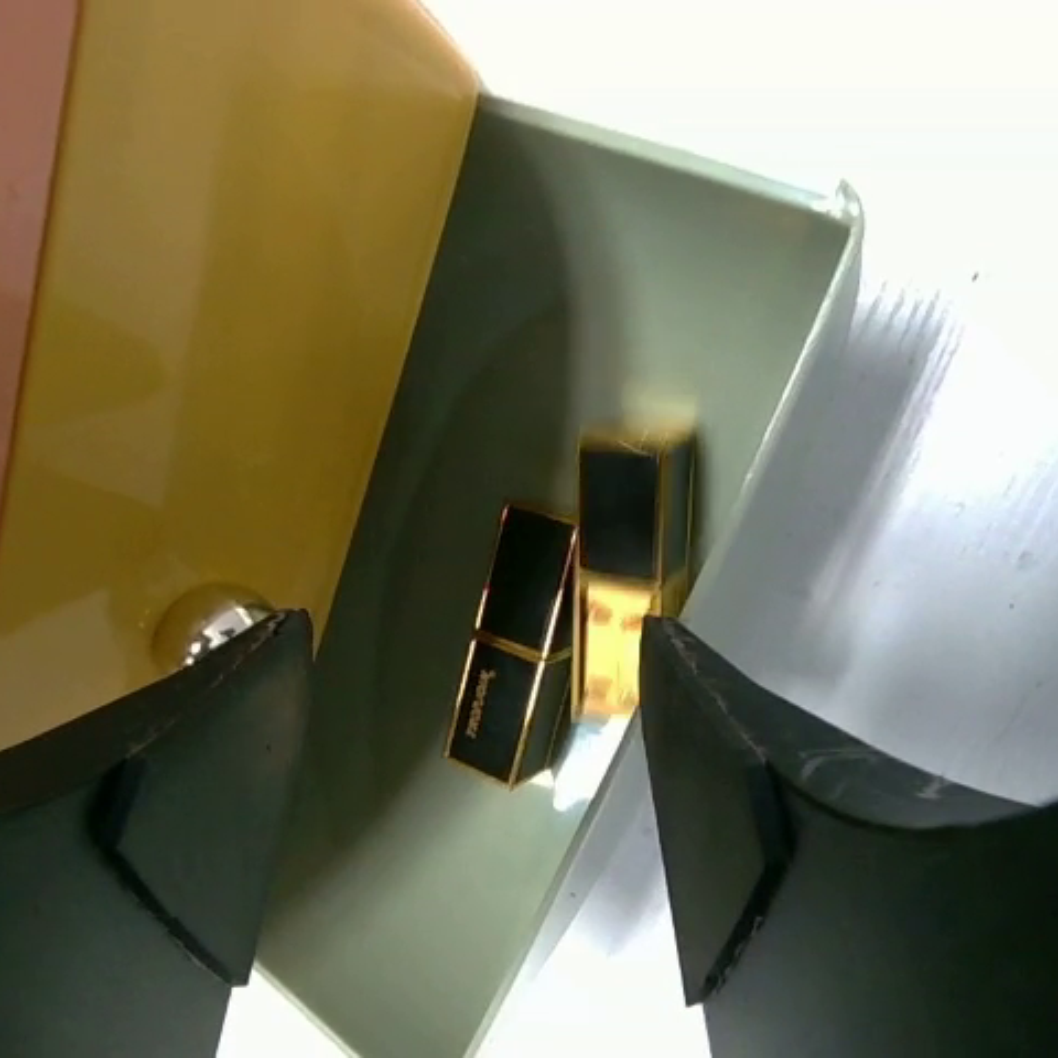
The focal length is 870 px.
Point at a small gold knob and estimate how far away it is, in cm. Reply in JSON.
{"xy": [206, 616], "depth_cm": 14.9}
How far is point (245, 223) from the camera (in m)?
0.127
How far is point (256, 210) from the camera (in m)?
0.128
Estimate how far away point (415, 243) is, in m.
0.162
